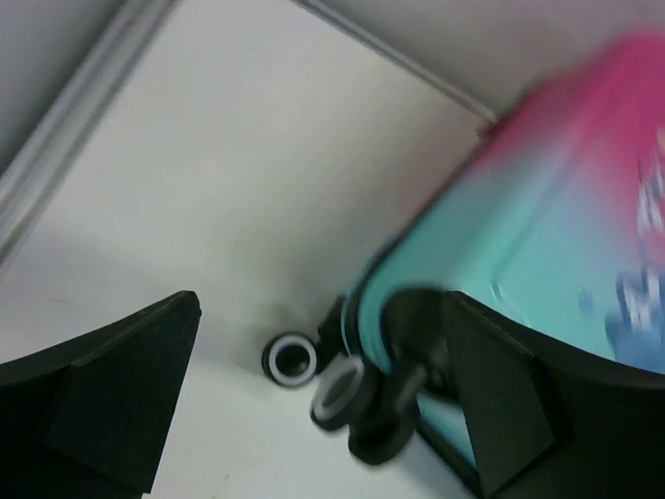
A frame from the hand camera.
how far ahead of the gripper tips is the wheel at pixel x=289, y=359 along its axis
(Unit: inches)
3.2 inches
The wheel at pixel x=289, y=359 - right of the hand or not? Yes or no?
no
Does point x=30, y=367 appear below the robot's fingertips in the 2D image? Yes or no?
yes
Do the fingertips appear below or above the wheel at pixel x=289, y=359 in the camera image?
above
